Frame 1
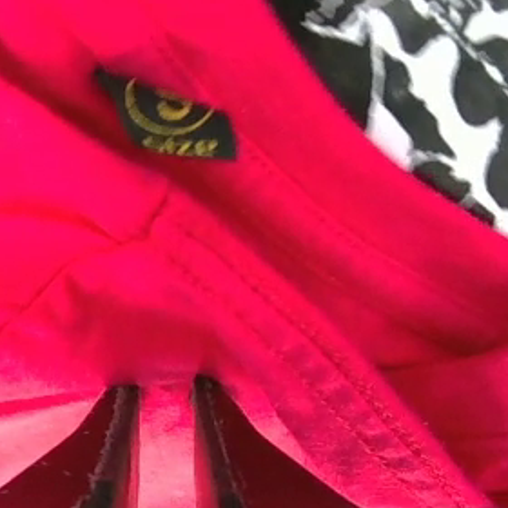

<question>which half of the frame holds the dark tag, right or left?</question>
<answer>left</answer>
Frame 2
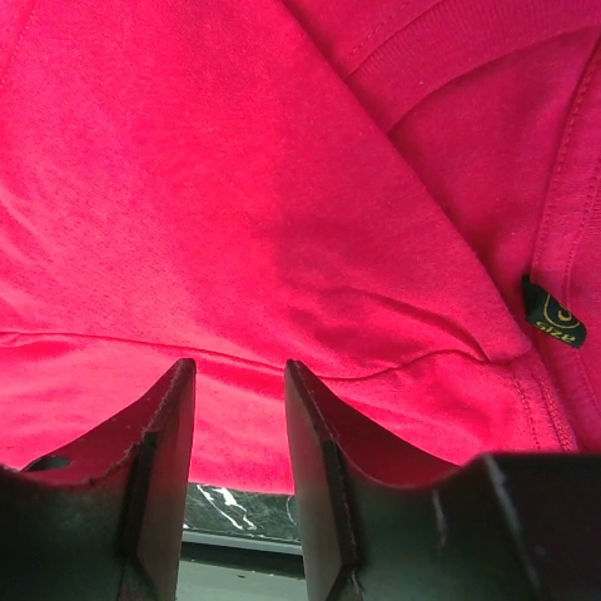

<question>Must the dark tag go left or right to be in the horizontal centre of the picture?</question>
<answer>left</answer>
